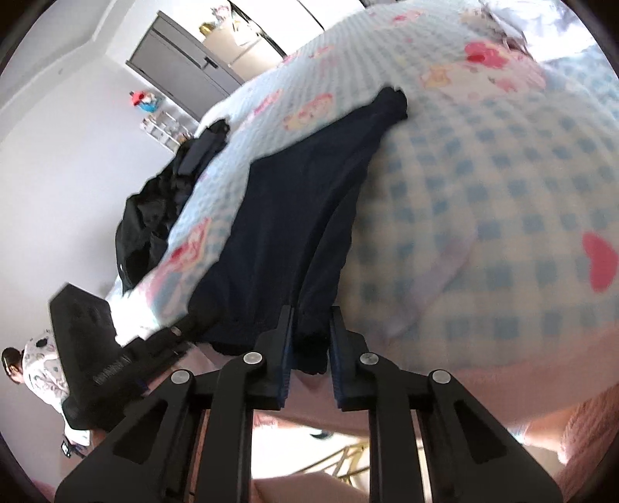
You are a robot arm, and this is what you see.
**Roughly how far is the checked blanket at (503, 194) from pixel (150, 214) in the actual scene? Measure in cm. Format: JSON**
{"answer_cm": 70.8}

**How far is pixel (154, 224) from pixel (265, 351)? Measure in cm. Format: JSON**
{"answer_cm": 60.9}

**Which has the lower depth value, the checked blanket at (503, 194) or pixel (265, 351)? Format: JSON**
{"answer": "pixel (265, 351)"}

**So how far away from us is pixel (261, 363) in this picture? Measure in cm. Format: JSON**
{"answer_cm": 7.5}

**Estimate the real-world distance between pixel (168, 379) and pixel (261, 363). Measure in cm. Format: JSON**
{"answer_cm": 3.4}

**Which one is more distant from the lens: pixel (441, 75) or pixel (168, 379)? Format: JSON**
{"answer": "pixel (441, 75)"}

